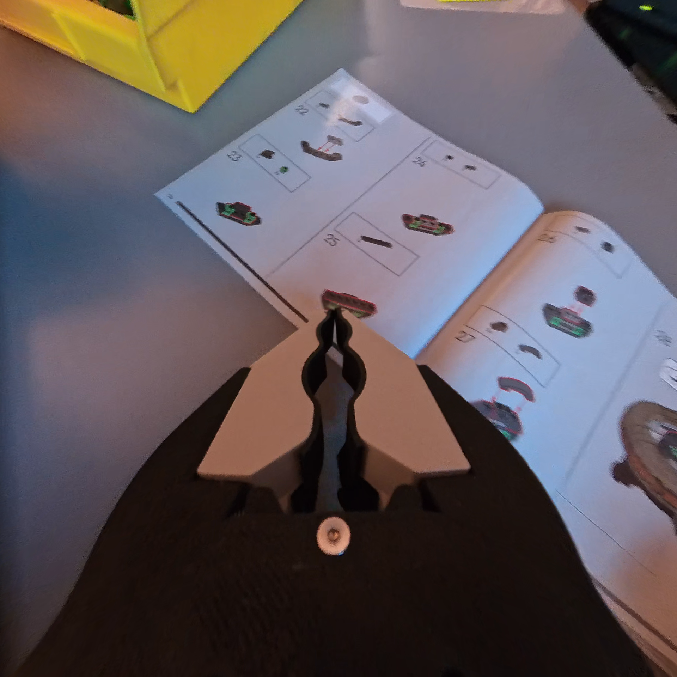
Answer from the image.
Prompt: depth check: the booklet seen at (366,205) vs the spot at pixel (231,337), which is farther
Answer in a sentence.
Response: Comparing how far the booklet seen at (366,205) and the spot at pixel (231,337) are from the camera, the farther is the booklet seen at (366,205).

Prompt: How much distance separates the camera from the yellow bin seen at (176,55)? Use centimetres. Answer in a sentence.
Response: The distance between the lens and the yellow bin seen at (176,55) is 17.3 cm.

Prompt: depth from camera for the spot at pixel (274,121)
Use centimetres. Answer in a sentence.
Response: In this image, the depth of the spot at pixel (274,121) is roughly 21.0 cm.

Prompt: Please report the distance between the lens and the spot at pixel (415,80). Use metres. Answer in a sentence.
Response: From the viewpoint of this photo, the spot at pixel (415,80) is 0.230 m away.

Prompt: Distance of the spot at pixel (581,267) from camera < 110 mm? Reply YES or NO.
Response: NO

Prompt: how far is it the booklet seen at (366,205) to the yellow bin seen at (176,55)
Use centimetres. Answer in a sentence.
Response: The 3D distance between the booklet seen at (366,205) and the yellow bin seen at (176,55) comes to 14.5 cm.

